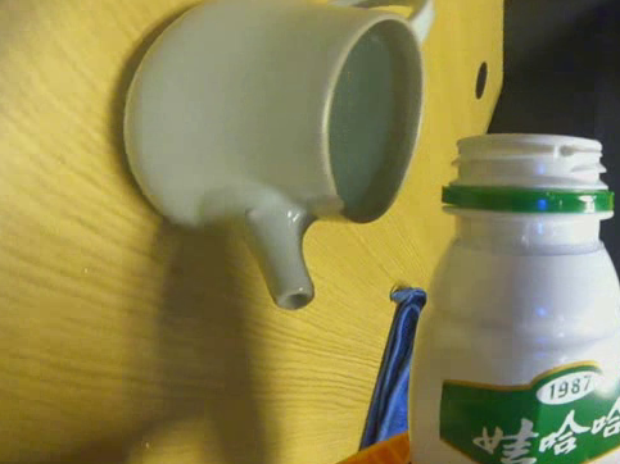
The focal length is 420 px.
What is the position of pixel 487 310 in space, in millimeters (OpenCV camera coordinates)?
(33, 17, 71)

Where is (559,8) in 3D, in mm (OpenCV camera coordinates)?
(336, -425, 476)

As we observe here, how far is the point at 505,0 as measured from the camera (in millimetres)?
518

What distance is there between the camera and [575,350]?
0.060 metres

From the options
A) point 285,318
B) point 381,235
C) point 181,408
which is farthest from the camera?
point 381,235

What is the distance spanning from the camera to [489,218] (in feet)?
0.239

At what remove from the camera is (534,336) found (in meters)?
0.064

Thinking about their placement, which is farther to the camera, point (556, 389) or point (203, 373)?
point (203, 373)

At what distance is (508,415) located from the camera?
62mm

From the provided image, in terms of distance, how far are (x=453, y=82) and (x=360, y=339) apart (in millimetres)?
331

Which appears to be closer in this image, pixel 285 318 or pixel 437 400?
pixel 437 400

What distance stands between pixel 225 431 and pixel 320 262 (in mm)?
137

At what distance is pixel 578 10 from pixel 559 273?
2.180ft

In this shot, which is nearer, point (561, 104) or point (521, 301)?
point (521, 301)

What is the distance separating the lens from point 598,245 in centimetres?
6.8

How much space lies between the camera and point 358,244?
320 millimetres

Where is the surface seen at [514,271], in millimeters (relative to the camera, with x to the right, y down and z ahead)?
(38, 8, 69)

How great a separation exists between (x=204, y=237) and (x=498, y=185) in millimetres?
145

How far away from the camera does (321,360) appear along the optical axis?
0.293 metres

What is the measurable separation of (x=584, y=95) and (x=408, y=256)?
15.56 inches

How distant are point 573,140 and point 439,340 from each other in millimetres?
55

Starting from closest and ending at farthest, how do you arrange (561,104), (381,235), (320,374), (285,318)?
(285,318)
(320,374)
(381,235)
(561,104)

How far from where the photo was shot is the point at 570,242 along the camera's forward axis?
0.066 meters
